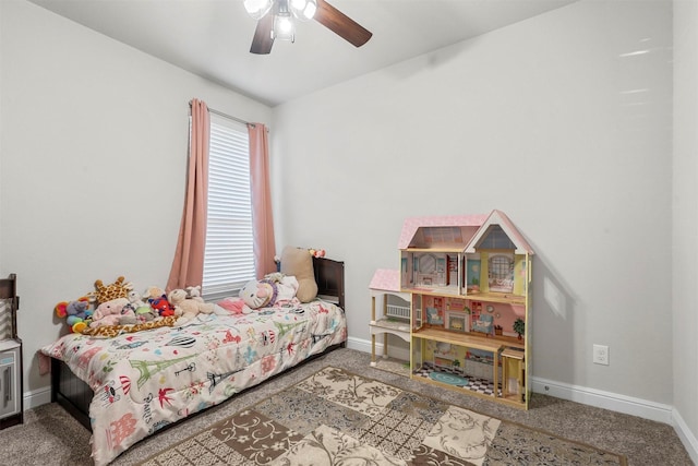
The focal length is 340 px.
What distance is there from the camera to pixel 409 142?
9.57 ft

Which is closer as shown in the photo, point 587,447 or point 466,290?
point 587,447

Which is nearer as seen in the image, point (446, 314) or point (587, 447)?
point (587, 447)

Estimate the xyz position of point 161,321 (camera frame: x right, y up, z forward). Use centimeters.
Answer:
(-135, -64, 244)

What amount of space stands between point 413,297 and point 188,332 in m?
1.65

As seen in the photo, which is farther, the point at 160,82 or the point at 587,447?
the point at 160,82

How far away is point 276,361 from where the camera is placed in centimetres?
255

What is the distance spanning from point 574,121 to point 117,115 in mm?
3329

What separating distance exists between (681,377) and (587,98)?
5.61ft

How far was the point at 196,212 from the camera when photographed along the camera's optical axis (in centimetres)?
307

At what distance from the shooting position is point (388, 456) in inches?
64.9

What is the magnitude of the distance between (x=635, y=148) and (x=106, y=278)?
12.2 ft

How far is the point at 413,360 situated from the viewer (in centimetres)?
275

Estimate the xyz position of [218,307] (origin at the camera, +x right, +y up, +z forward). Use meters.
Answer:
(-1.12, -0.64, 2.89)

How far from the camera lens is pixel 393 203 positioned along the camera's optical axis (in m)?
3.01

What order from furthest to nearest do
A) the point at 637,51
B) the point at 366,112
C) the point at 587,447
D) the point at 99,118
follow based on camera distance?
the point at 366,112, the point at 99,118, the point at 637,51, the point at 587,447

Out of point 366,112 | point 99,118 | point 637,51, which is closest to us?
point 637,51

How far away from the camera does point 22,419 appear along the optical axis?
6.51 feet

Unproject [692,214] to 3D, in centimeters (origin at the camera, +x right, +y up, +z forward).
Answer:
(172, 9, 169)

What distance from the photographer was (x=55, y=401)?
2256mm

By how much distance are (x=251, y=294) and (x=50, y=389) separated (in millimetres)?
1432

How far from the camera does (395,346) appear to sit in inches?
118

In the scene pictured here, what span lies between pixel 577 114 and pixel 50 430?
12.3 feet
